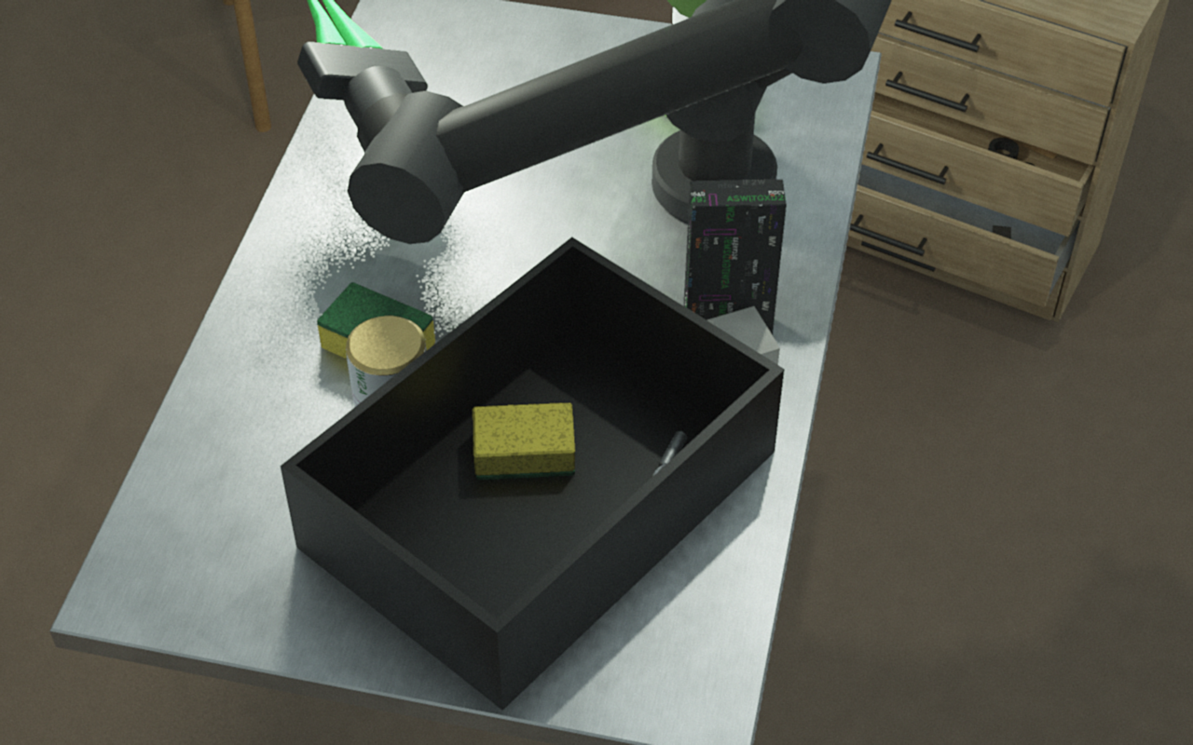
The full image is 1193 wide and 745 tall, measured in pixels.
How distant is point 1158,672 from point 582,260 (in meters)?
1.23

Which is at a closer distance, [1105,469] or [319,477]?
[319,477]

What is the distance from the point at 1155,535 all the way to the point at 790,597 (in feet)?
1.81

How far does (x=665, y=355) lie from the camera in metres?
1.80

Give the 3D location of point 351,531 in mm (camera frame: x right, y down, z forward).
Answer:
(-209, 136, 1592)

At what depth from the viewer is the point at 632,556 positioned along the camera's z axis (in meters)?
1.64

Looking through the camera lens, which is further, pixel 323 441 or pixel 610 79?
pixel 610 79

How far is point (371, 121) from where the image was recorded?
183.5 cm

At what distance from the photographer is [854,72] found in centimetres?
178.0

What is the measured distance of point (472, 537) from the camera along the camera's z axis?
1712mm

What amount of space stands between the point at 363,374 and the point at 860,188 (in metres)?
1.37

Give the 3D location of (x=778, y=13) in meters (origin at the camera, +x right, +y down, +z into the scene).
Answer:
(0.172, -0.340, 1.761)

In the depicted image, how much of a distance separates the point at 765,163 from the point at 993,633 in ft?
3.06

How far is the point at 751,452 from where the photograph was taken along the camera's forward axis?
68.35 inches

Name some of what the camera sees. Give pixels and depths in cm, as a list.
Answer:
- sponge (524, 441): 174.0 cm

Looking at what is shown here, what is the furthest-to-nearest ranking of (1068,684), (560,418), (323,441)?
(1068,684), (560,418), (323,441)

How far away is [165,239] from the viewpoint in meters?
3.14

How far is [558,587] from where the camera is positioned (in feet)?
5.09
